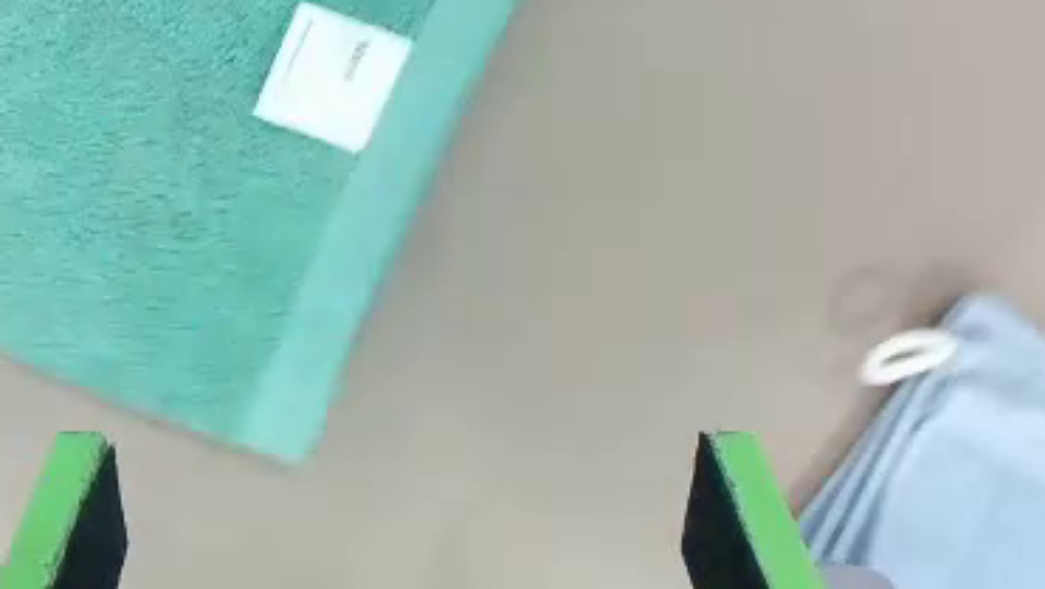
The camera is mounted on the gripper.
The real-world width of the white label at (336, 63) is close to 3.2cm.
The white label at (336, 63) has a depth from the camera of 27.1cm.
